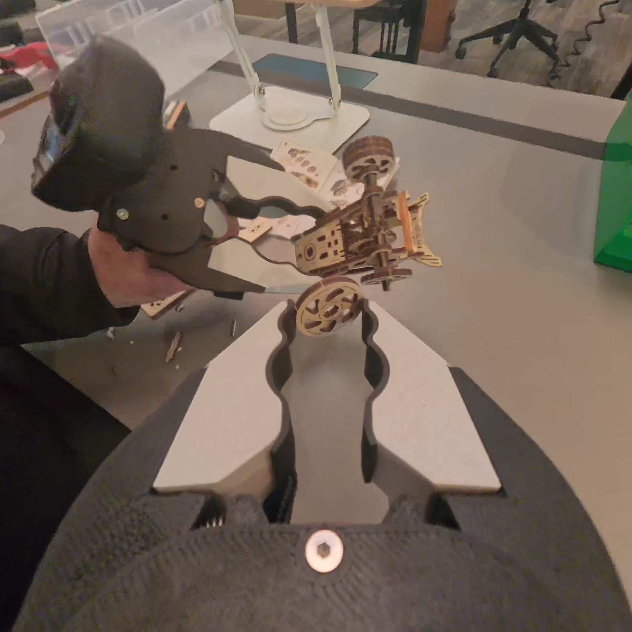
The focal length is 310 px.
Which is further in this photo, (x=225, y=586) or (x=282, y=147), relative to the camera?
(x=282, y=147)

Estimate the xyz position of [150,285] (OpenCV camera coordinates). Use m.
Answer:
(-0.120, -0.021, 0.236)

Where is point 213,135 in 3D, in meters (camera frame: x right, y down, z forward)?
(-0.065, -0.114, 0.211)

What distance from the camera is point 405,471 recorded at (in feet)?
0.209

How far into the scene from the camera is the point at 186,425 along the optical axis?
0.245ft

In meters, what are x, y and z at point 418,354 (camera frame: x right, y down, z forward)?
(0.032, 0.013, 0.097)

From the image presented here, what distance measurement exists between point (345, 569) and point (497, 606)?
2.2 centimetres

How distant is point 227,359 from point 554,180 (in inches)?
19.10

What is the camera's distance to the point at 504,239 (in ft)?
1.142

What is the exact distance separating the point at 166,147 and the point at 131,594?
215 mm

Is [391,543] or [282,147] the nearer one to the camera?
[391,543]

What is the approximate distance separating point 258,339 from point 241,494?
0.175ft

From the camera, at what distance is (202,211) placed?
0.203 meters

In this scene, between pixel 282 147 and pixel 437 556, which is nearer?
pixel 437 556

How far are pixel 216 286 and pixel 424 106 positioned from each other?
20.34 inches

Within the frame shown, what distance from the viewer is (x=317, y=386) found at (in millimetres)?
266

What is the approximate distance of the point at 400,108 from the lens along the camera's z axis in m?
0.534

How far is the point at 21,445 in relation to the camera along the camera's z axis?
9.29 inches

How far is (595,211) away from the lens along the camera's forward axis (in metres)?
0.362

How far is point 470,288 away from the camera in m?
0.313

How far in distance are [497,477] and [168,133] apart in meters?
0.232
